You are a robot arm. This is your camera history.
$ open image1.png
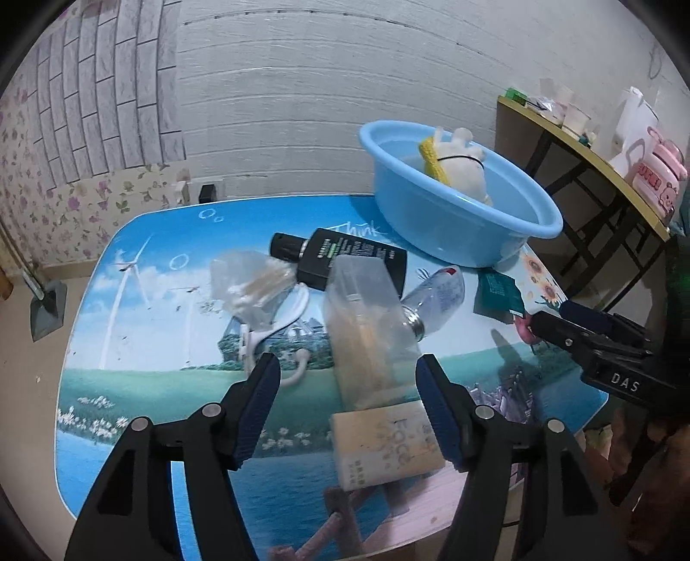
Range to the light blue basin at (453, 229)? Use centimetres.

21.9

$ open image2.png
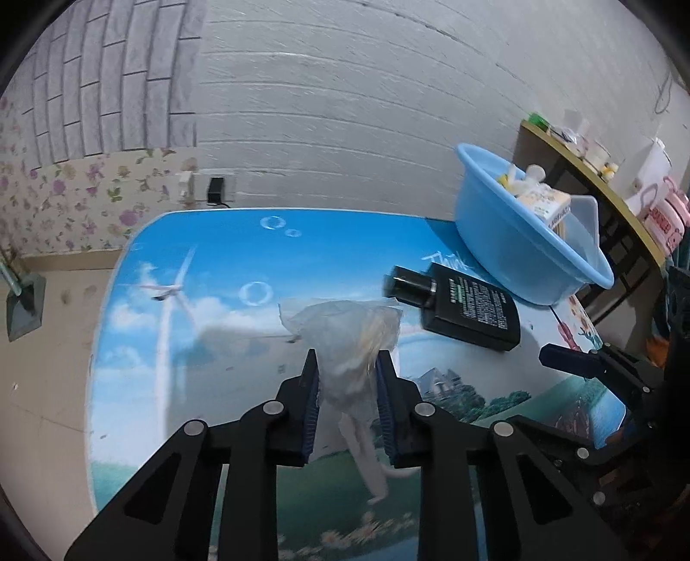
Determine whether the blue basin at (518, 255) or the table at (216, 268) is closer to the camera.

table

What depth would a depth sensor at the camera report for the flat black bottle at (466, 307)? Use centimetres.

18.6

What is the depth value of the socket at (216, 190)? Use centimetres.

56.1

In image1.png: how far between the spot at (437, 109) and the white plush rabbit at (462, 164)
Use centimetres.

54.2

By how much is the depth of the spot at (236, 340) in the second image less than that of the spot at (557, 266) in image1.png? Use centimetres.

112.1

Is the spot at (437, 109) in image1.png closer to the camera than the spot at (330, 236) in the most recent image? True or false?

false

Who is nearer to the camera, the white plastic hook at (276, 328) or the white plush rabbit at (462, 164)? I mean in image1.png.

white plastic hook

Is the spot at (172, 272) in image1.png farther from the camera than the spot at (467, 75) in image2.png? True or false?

false

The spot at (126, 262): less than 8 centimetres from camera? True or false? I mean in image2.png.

false

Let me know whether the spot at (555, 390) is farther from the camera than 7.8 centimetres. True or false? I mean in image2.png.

true

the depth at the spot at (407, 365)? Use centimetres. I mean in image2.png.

16.8

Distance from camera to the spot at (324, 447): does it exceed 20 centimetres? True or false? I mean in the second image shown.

false

